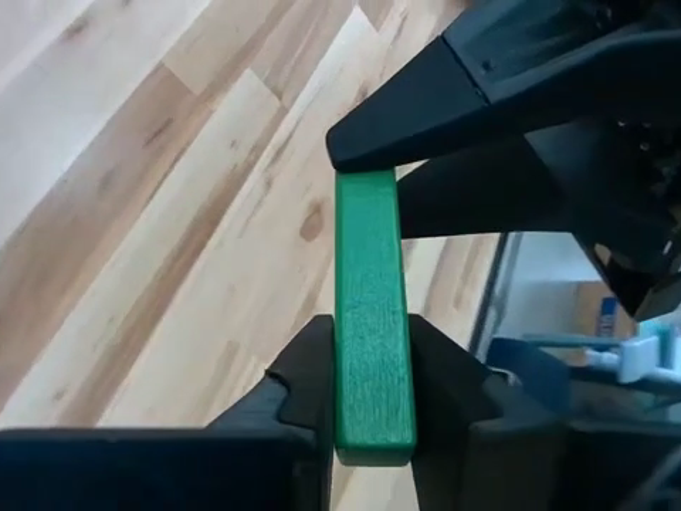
From this vantage point, how far off is point <149, 358> in inches? Leave out the unit. -> 10.1
Find the distance between point <290, 460> and the camera. Report lengths in inches. Leave out the unit. -> 1.4
In this picture, how far from the camera is point <664, 146> in inches? Leave out the unit. -> 4.8
Next: point <427, 198> or point <67, 78>, which is closer to the camera? -> point <427, 198>
